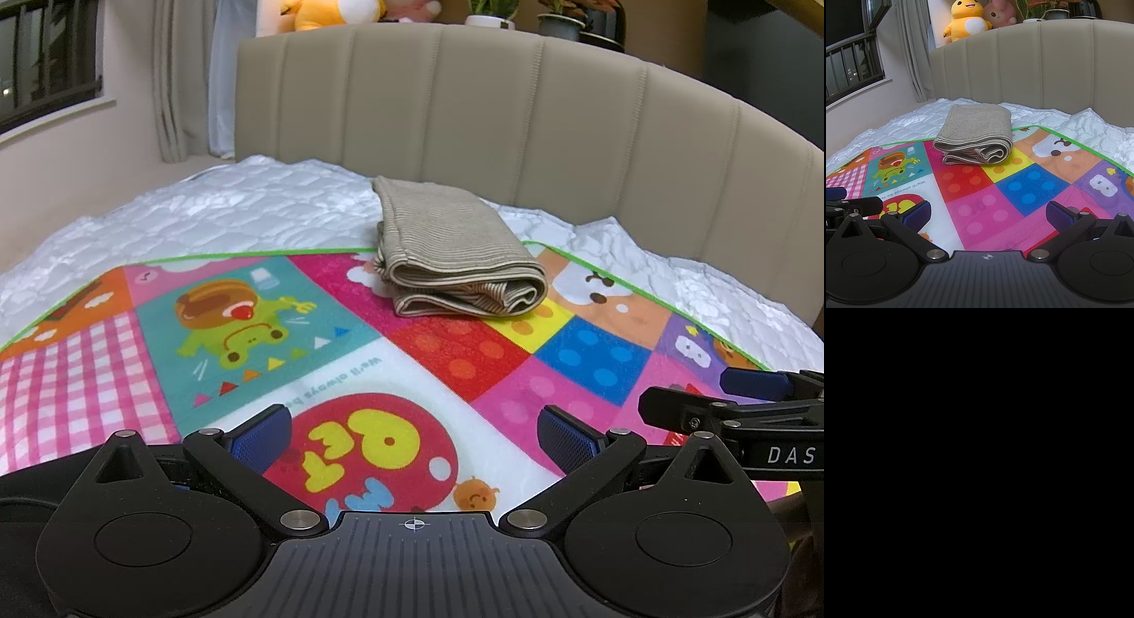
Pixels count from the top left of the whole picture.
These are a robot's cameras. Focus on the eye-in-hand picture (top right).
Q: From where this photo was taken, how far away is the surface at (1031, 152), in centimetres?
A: 36.8 centimetres.
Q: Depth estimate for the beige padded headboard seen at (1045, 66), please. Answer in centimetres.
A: 50.3 centimetres.
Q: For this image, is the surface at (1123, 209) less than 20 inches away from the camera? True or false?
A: True.
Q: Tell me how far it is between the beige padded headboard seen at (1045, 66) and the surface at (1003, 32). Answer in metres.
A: 0.216 metres.
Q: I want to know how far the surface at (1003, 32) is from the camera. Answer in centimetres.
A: 55.0 centimetres.
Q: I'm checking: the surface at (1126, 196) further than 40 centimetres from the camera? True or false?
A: False.
